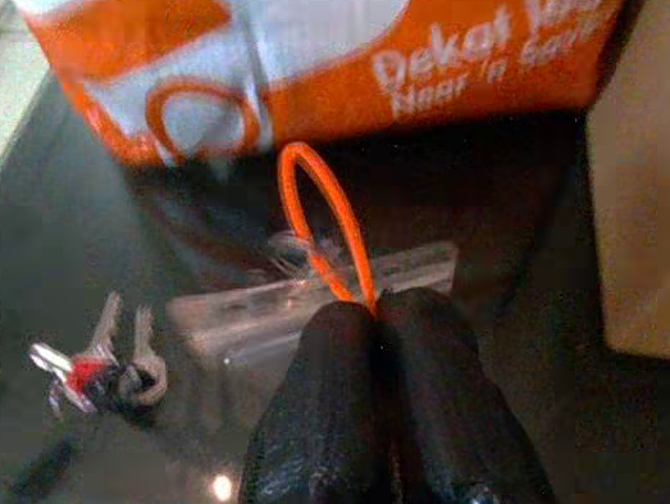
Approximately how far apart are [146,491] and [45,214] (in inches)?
6.58

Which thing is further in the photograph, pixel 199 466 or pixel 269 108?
pixel 269 108

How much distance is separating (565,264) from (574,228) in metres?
0.020

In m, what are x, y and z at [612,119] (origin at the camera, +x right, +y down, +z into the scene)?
(0.116, -0.055, 0.219)

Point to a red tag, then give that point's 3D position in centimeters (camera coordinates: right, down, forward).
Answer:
(80, 373), at (-10.6, 5.1, 21.4)

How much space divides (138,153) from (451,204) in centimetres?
16.2

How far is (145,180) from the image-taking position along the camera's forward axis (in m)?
0.284

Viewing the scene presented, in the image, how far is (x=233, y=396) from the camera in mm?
208

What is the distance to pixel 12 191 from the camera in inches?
11.73

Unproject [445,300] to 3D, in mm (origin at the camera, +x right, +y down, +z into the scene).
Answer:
(19, 8, 90)

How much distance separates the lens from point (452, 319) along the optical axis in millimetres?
84

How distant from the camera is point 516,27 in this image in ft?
0.657

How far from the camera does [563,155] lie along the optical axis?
255mm

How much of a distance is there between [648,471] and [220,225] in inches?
8.04

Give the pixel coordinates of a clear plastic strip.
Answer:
(317,296)

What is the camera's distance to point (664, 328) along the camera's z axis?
0.182 meters

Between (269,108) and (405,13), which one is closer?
(405,13)

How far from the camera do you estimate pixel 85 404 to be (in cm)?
21.3
